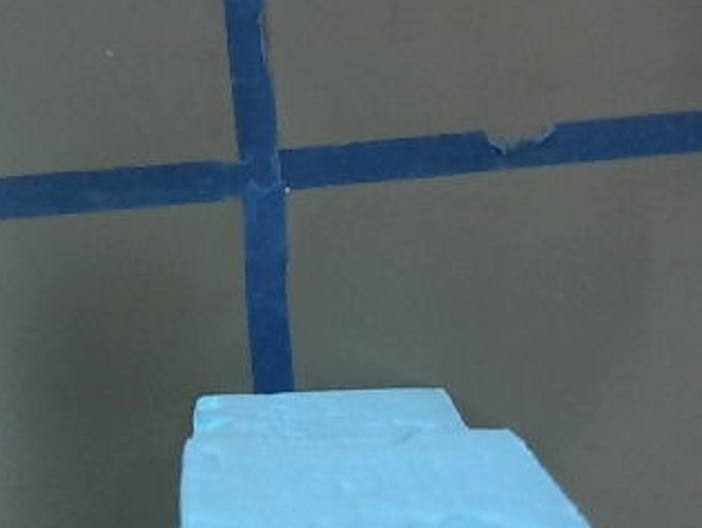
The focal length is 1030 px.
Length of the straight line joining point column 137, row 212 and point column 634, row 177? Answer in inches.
4.7 inches
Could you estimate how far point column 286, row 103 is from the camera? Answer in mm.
244 millimeters
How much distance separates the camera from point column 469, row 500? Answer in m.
0.161 meters
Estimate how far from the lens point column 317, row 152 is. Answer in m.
0.246 meters
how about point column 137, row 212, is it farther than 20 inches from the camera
No
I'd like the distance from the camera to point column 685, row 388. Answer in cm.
26.1 centimeters
